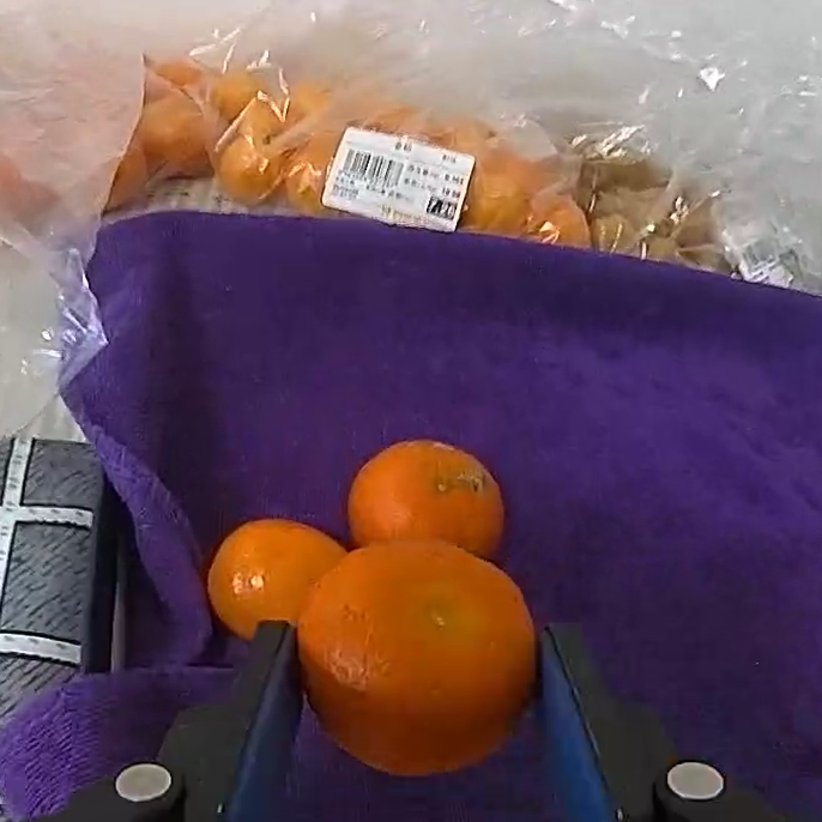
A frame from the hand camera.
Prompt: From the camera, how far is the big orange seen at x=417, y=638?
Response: 4.2 inches

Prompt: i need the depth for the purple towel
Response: 10.3 inches

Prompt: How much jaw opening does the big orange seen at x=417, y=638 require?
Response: 1.4 inches

